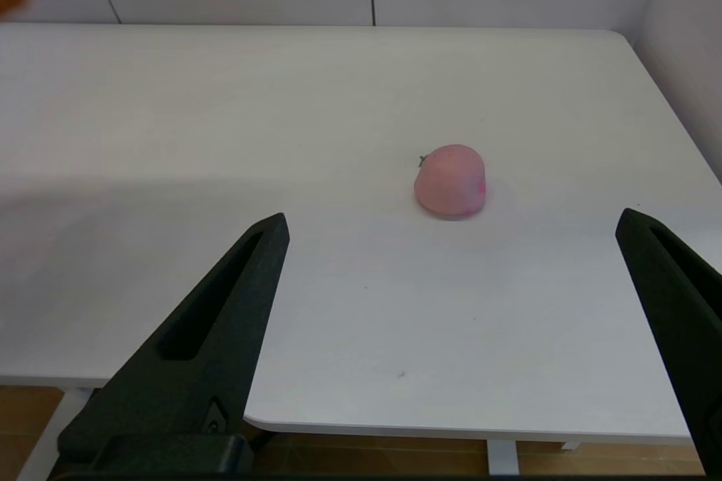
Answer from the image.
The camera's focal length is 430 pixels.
the peach breadth (inches) = 2.3
depth reading for the peach (inches) = 13.5
